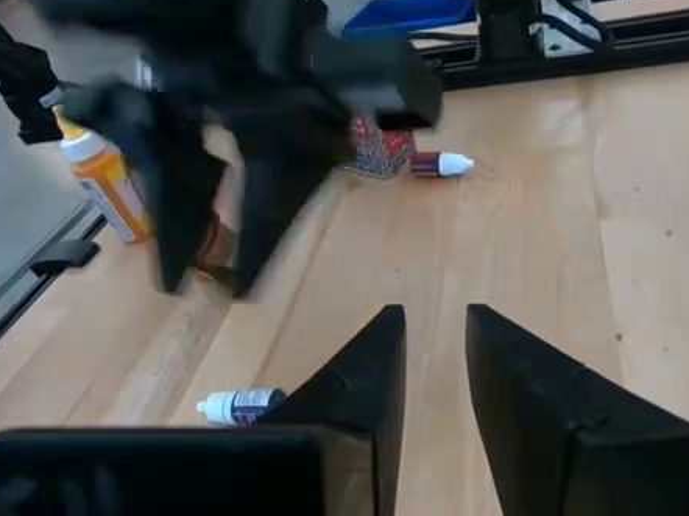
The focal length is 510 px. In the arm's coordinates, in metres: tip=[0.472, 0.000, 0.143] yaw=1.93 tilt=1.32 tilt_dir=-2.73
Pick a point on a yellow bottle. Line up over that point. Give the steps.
Yellow bottle: at (95, 159)
Spot straight below the gripper: below the image
Gap right in the image ≈ -0.246 m
Gap up in the image ≈ 0.270 m
Image right, in the arm's axes = (cos(yaw), sin(yaw)) = (cos(1.93), sin(1.93)) = (-0.352, 0.936)
Image up, in the arm's axes = (-sin(yaw), cos(yaw)) = (-0.936, -0.352)
Move = gap right × image right + gap up × image up = -0.246 × (-0.352, 0.936) + 0.270 × (-0.936, -0.352) = (-0.166, -0.325) m
Target = tip + move = (0.472, 0.000) + (-0.166, -0.325) = (0.306, -0.325) m
Distance to move = √((-0.166)² + (-0.325)²) = 0.365 m
Lined up before the move (within 0.02 m)? 0.365 ≥ 0.02, so no
